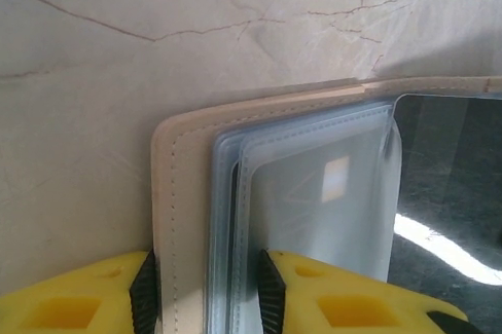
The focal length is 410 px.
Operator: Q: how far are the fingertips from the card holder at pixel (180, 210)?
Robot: Approx. 1.8cm
